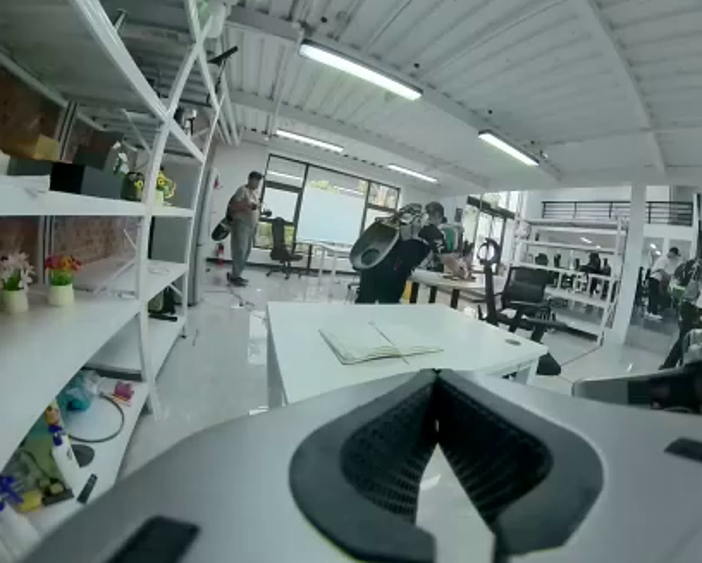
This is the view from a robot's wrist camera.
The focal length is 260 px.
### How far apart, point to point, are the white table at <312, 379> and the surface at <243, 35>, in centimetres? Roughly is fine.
Just about 326 cm.

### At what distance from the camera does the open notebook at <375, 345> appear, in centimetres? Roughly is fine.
Somewhere near 67 cm.

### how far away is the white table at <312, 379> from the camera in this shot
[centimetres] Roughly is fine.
Maybe 51 cm.

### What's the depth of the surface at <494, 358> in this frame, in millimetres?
Maybe 625 mm.

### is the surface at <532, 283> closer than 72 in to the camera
no

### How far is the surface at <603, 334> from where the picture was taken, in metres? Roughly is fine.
Looks like 2.56 m.

